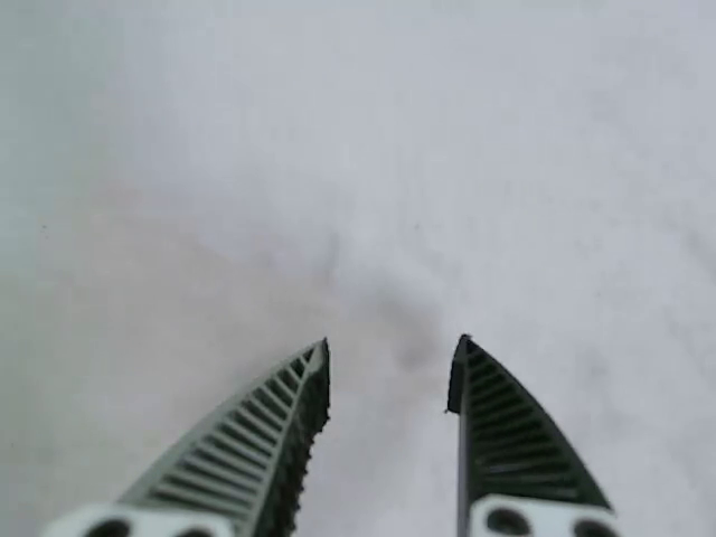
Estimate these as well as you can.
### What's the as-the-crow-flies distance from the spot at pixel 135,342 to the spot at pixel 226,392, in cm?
Approx. 2.8 cm

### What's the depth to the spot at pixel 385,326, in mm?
Approx. 132 mm

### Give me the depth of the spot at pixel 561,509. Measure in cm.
Approx. 7.5 cm

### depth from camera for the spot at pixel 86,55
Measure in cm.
Approx. 12.8 cm

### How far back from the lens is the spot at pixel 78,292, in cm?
Approx. 13.8 cm

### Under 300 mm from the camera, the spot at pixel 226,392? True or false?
True

